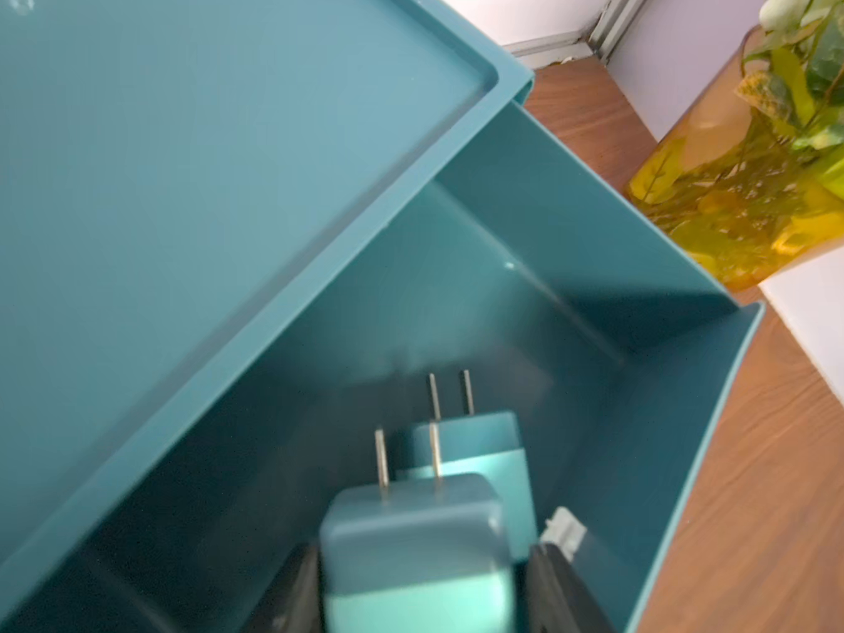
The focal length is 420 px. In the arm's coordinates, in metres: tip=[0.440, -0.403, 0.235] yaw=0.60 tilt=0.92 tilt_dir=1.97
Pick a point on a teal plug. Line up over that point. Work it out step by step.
Teal plug: pixel (411, 529)
Spot straight below the gripper: (436, 536)
Gap right in the picture ≈ -0.010 m
Gap up in the picture ≈ 0.002 m
Picture right, in the arm's axes = (cos(yaw), sin(yaw)) = (cos(0.60), sin(0.60)) = (0.825, 0.565)
Picture up, in the arm's axes = (-sin(yaw), cos(yaw)) = (-0.565, 0.825)
Move = gap right × picture right + gap up × picture up = -0.010 × (0.825, 0.565) + 0.002 × (-0.565, 0.825) = (-0.009, -0.004) m
New position = tip + move = (0.440, -0.403) + (-0.009, -0.004) = (0.431, -0.407) m
Distance to move = √((-0.009)² + (-0.004)²) = 0.010 m
Lined up before moving (within 0.02 m)? 0.010 < 0.02, so yes
